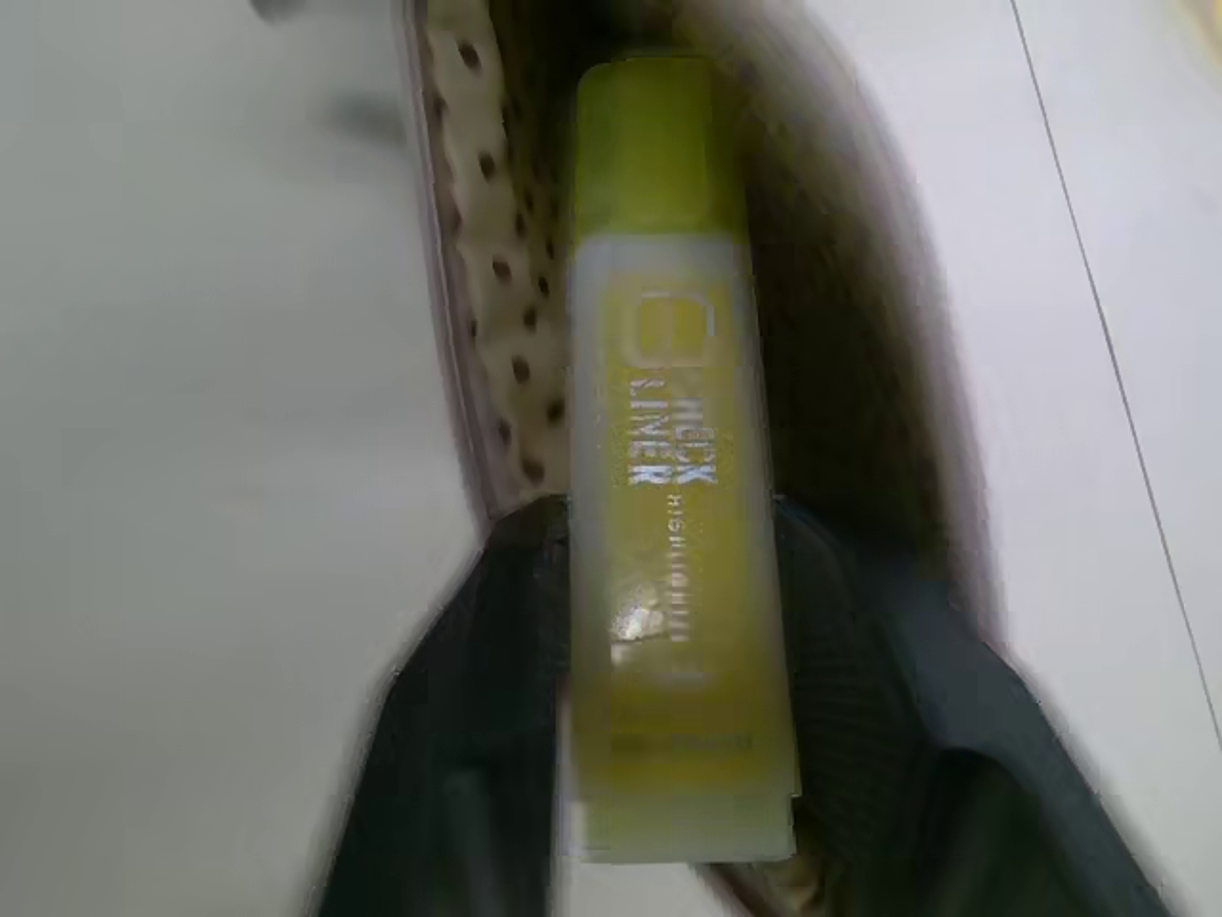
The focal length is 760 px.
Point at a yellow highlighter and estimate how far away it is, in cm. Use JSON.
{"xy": [684, 768], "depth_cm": 7.9}
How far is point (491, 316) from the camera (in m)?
0.11
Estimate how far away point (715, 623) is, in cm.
8.2
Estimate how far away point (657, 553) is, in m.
0.09
